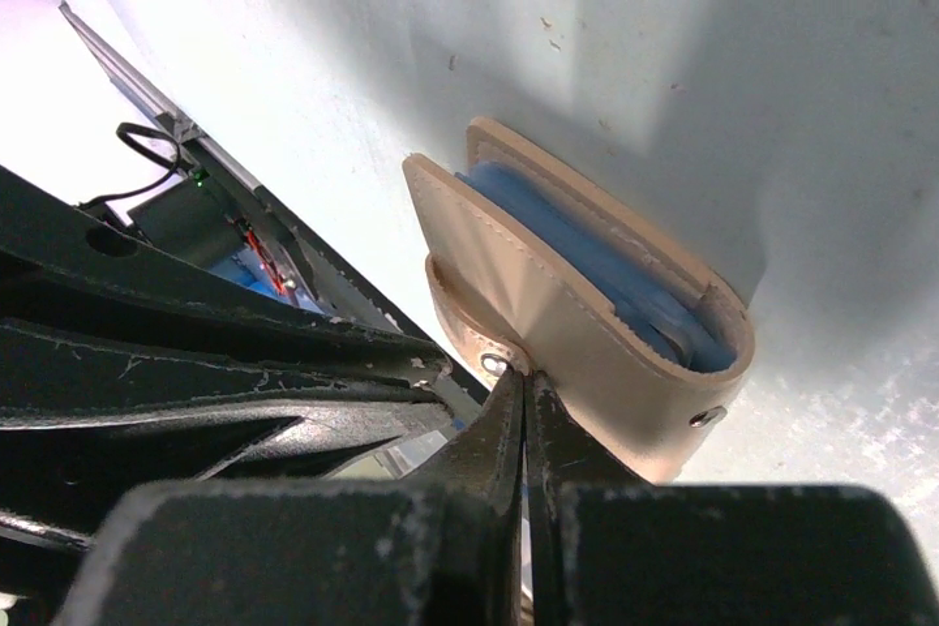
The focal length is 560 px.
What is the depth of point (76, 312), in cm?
11.4
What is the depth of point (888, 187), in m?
0.064
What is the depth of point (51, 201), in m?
0.116
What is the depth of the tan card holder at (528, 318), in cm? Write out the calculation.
Physical size ~ 8.0 cm
Edges: (409, 190), (724, 412)
Size in the image = sqrt((724 - 409)**2 + (412 - 190)**2) = 385 px
Depth = focal length * physical size / size in the image = 560 * 8.0 / 385 = 11.6 cm
